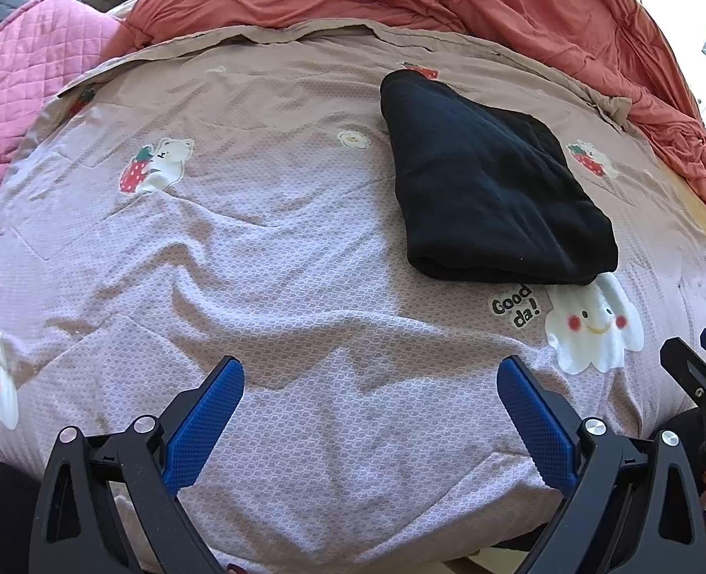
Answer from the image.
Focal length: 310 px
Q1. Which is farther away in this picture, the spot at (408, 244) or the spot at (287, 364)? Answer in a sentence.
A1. The spot at (408, 244) is deeper.

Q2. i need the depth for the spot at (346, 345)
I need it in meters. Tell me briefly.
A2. 0.182 meters from the camera.

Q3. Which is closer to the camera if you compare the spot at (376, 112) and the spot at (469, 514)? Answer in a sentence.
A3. The spot at (469, 514) is closer to the camera.

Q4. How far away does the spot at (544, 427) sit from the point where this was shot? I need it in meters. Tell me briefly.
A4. Maybe 0.071 meters.

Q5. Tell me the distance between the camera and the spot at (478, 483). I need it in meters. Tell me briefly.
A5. Around 0.152 meters.

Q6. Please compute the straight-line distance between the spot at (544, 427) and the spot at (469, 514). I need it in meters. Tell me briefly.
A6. 0.119 meters

